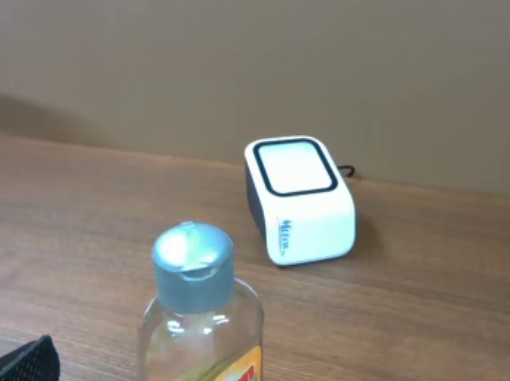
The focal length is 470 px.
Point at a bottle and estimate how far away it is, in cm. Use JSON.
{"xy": [201, 322], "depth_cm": 18.2}
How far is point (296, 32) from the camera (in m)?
0.580
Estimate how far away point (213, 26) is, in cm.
60.5
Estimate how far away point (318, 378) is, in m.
0.330
